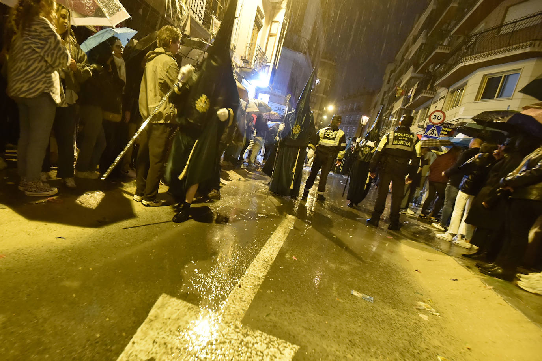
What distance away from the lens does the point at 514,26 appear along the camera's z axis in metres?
15.8

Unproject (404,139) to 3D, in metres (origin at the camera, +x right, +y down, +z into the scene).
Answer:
(2.71, -0.83, 4.87)

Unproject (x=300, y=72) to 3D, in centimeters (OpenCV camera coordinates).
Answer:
(429, -1576, 3500)

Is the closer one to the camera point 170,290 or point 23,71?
point 170,290

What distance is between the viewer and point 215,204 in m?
4.21

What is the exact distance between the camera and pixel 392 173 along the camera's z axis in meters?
5.02

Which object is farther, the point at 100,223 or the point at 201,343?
the point at 100,223

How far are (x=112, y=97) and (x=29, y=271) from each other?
2830 mm

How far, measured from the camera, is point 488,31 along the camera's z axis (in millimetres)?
18094

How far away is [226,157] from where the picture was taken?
26.5 ft

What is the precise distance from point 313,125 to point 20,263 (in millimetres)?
5470

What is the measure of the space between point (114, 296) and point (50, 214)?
169 cm

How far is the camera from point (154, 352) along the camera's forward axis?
4.25 feet

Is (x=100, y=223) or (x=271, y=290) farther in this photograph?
(x=100, y=223)

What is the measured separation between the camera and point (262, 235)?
3.28 meters

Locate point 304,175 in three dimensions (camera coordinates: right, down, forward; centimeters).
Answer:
(162, -23, 1155)

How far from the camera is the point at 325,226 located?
4.38 metres

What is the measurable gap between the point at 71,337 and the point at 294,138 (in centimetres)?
524

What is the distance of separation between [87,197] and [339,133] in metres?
5.40

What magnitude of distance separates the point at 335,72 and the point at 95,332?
67.3 m

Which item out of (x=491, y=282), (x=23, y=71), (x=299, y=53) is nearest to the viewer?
(x=23, y=71)

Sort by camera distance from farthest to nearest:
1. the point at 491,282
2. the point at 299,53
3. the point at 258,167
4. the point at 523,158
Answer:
1. the point at 299,53
2. the point at 258,167
3. the point at 523,158
4. the point at 491,282

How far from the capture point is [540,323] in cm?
228
